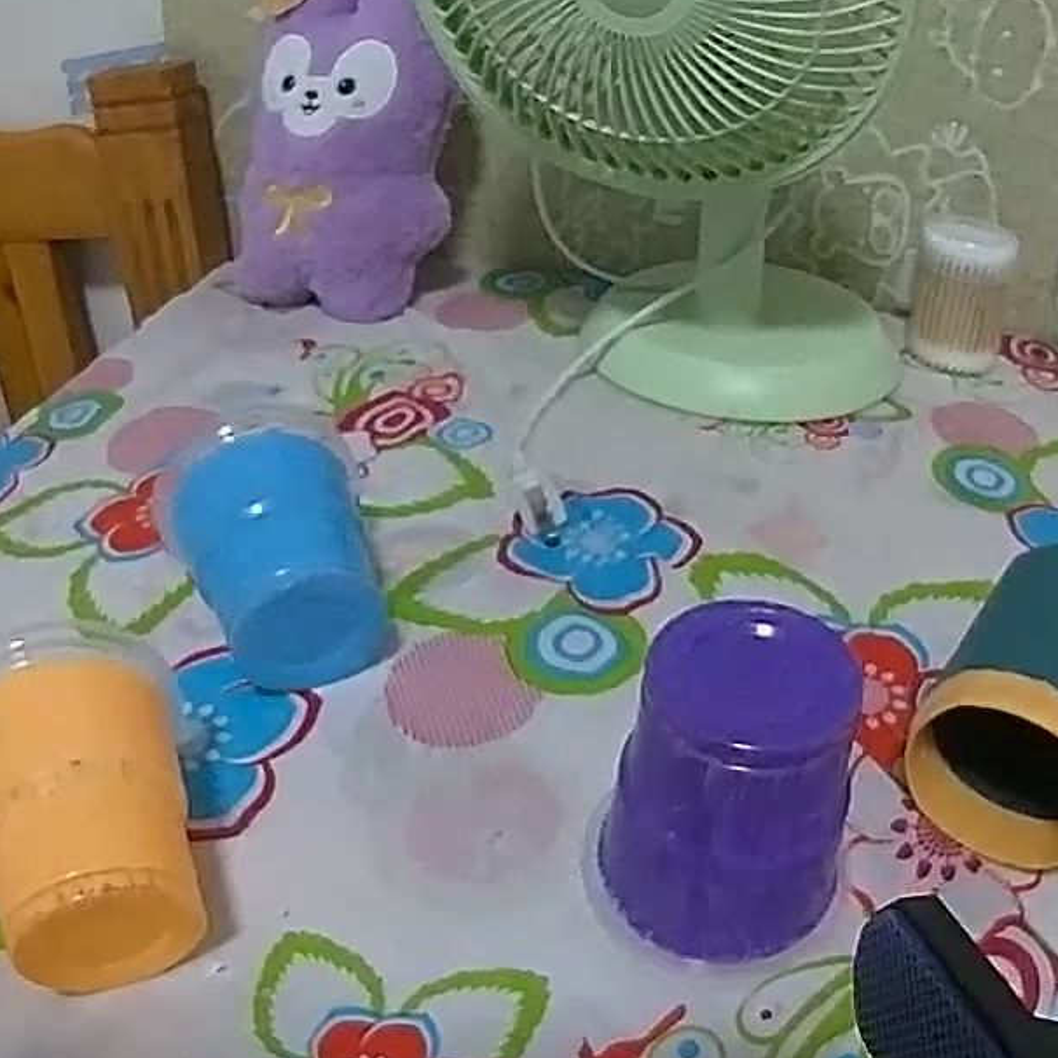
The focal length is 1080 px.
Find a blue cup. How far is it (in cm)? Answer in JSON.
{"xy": [281, 554], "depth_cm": 34.2}
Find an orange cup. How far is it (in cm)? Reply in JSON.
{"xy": [72, 835], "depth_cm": 25.0}
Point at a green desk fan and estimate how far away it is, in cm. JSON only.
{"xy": [667, 42], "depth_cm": 36.8}
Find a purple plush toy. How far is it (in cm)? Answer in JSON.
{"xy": [337, 135], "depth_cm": 56.4}
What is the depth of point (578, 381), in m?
0.537
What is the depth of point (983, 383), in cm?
51.8
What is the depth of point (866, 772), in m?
0.310
